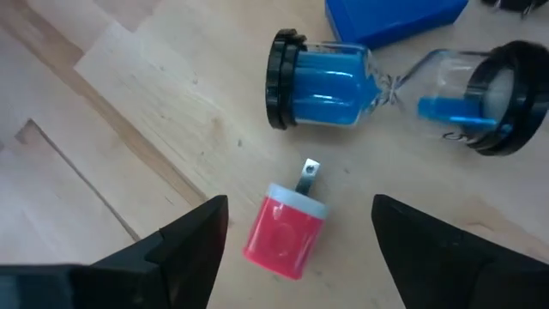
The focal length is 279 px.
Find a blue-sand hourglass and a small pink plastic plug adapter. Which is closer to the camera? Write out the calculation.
Blue-sand hourglass: at (394, 82), depth ≈ 13.9 cm
Small pink plastic plug adapter: at (286, 232), depth ≈ 11.5 cm
Compare the depths: 11.5 < 13.9
Closer: small pink plastic plug adapter
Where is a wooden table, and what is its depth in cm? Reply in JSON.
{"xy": [128, 111], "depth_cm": 17.4}
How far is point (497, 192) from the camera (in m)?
0.130
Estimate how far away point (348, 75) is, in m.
0.120
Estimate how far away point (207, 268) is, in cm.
8.2
